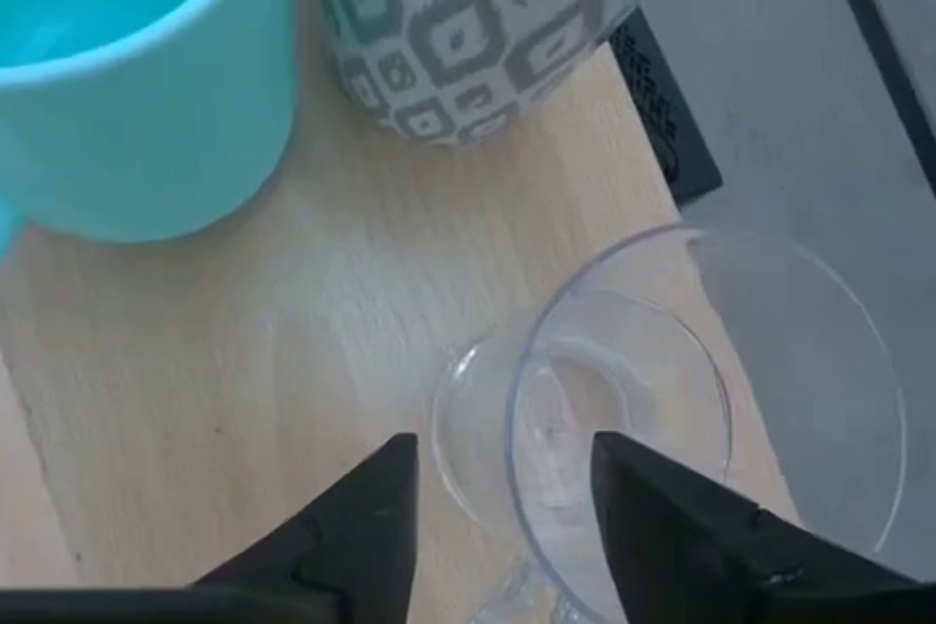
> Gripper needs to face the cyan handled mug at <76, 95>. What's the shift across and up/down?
6.2 cm left; 5.8 cm up
